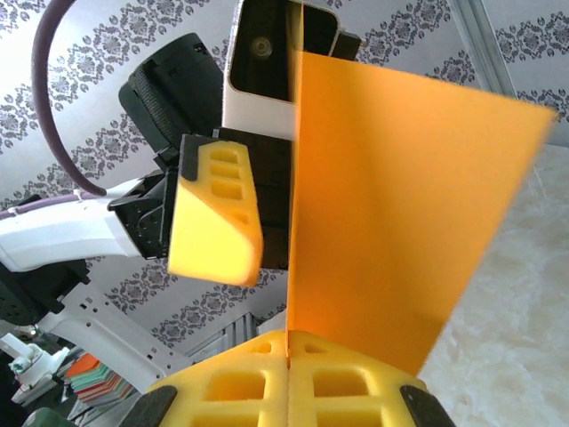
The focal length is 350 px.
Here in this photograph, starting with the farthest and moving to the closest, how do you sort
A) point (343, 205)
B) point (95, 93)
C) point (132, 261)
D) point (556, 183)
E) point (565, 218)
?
point (132, 261)
point (95, 93)
point (556, 183)
point (565, 218)
point (343, 205)

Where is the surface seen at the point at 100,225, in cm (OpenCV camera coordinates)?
(-15.6, 0.7, 29.4)

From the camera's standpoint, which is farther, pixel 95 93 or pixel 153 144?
pixel 95 93

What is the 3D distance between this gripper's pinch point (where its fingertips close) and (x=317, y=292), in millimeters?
29

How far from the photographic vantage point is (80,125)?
655 mm

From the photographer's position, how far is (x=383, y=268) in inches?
4.42

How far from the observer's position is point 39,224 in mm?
322

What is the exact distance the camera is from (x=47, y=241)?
329 millimetres

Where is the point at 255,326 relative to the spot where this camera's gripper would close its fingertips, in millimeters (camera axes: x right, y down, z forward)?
(-67, 213, 700)

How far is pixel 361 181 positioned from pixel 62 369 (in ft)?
4.784

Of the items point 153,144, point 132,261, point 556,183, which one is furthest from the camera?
point 132,261

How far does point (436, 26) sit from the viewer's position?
0.691 m

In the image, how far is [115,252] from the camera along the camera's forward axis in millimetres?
310

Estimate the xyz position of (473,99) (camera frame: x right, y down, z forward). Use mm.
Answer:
(51, -32, 93)

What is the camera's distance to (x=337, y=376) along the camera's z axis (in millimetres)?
71

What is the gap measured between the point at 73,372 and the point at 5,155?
20.53 inches

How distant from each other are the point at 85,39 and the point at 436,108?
707 mm

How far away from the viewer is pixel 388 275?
11.3 centimetres

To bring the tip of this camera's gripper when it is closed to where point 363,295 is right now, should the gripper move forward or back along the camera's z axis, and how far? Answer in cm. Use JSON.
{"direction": "forward", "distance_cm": 2.3}

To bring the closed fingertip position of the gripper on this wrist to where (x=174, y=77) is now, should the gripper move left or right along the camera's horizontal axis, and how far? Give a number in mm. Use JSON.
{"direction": "left", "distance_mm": 70}

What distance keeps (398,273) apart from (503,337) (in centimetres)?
42.0

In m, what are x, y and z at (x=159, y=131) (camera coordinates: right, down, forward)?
(-0.086, -0.059, 0.240)

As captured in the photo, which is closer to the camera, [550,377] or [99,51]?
[550,377]

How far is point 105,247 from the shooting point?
0.310 m

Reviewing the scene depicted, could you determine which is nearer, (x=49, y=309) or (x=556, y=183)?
(x=49, y=309)

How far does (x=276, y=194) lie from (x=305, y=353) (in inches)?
4.12

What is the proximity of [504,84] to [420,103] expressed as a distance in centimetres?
79.2
